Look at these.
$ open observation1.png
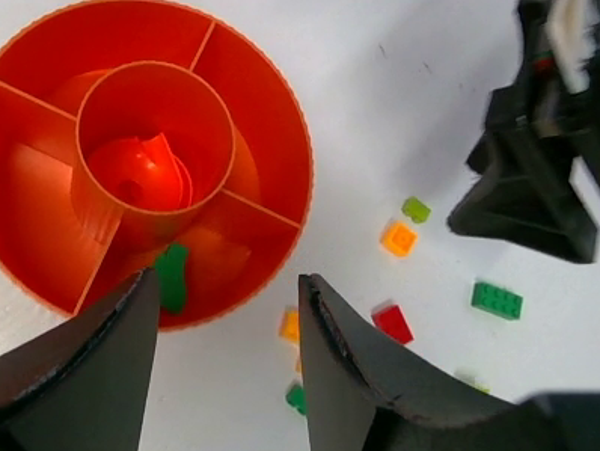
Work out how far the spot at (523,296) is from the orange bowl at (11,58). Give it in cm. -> 35.0 cm
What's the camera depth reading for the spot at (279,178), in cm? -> 30.0 cm
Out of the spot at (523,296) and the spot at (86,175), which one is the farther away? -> the spot at (523,296)
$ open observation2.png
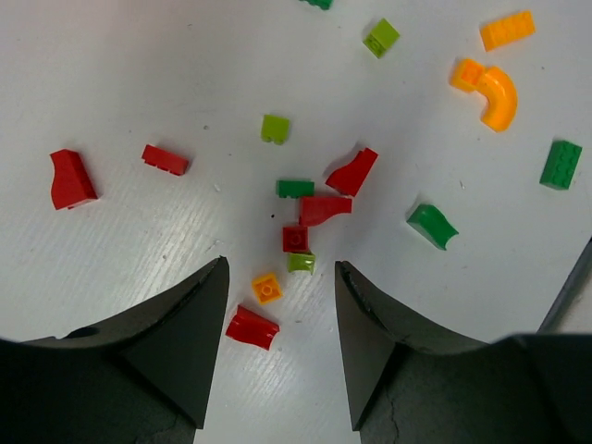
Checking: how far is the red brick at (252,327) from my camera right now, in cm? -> 23.5 cm
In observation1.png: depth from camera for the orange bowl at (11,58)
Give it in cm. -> 23.5 cm
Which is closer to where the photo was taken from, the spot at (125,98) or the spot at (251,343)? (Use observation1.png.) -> the spot at (125,98)
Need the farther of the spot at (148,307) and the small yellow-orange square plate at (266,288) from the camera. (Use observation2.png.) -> the small yellow-orange square plate at (266,288)
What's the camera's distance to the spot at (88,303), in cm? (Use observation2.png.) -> 23.1 cm
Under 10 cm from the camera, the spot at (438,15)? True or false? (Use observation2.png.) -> false
